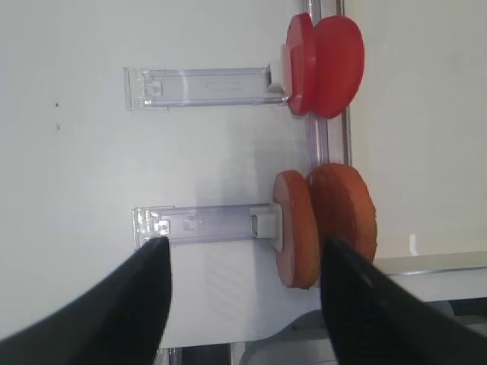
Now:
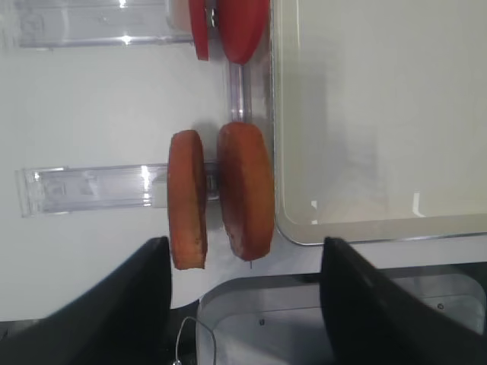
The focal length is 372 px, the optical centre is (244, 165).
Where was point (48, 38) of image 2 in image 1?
[166, 100]
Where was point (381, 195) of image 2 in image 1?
[440, 231]
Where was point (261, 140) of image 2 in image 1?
[360, 175]
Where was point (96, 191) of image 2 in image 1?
[197, 227]
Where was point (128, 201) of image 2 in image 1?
[223, 236]
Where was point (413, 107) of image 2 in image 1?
[461, 155]
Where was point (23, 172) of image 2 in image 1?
[137, 211]
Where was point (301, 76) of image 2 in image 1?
[368, 130]
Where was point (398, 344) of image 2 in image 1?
on the gripper
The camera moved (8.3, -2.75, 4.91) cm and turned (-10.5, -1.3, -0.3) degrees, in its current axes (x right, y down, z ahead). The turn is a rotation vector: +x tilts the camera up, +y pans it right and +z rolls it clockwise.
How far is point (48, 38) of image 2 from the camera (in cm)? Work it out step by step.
Match in image 1: (166, 100)
Lens distortion: small
With the camera's turn undone = (166, 100) rotated by (10.5, 1.3, 0.3) degrees = (172, 27)
Shift in x = 172 - 48 = 124 px
Pixels from centre = 172 - 244 = -72 px
Depth = (focal length * move right - pixels from centre * move ahead) / shift = (372 * 8.3 - (-72) * 4.91) / 124 = (3087.6 - (-353.52)) / 124 = 3441.12 / 124 = 27.8 cm
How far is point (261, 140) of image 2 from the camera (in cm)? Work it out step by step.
Match in image 1: (360, 175)
Lens distortion: small
With the camera's turn undone = (360, 175) rotated by (10.5, 1.3, 0.3) degrees = (371, 107)
Shift in x = 371 - 261 = 110 px
Pixels from centre = 371 - 244 = 127 px
Depth = (focal length * move right - pixels from centre * move ahead) / shift = (372 * 8.3 - 127 * 4.91) / 110 = (3087.6 - 623.57) / 110 = 2464.03 / 110 = 22.4 cm
